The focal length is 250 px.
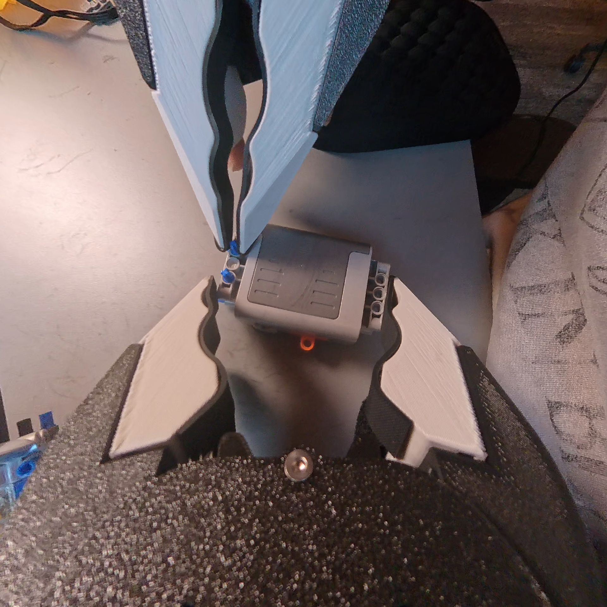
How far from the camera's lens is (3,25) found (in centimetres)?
20.0

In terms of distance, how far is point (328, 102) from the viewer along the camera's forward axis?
90mm

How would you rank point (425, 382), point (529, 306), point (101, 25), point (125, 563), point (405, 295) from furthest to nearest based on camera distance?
1. point (101, 25)
2. point (529, 306)
3. point (405, 295)
4. point (425, 382)
5. point (125, 563)

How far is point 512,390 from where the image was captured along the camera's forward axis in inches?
5.38

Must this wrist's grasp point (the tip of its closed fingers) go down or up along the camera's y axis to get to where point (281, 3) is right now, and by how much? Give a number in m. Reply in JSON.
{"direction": "up", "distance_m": 0.077}

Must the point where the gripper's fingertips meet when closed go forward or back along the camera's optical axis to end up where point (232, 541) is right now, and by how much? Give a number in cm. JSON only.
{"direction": "back", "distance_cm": 11.0}

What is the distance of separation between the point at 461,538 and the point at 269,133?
0.123 m

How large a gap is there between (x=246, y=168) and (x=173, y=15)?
47mm

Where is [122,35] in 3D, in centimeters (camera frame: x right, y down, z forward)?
(-14.6, -21.6, 20.5)

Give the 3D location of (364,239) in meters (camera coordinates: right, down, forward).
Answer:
(0.042, -0.044, 0.174)

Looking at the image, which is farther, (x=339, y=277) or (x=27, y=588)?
(x=339, y=277)

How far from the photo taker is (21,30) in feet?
0.658

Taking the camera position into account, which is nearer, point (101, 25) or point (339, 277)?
point (339, 277)

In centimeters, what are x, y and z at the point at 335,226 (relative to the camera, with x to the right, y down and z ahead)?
(2.2, -5.3, 17.6)

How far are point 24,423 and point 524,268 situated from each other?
27.1 centimetres

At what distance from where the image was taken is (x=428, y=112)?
0.181 meters

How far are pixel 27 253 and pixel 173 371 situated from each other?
16.6 centimetres

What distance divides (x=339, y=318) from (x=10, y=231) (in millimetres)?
215

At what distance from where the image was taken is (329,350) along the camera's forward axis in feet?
0.511

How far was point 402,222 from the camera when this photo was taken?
0.178 m

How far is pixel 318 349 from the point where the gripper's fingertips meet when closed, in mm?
44

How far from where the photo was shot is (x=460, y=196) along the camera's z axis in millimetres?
185

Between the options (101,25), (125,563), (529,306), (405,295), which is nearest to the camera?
(125,563)

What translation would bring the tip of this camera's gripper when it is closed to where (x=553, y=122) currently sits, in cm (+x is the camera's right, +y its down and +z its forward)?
(31.1, -21.1, 16.5)

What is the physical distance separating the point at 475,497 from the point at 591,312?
0.397 feet

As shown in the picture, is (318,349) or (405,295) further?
(318,349)

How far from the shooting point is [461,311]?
16.5 centimetres
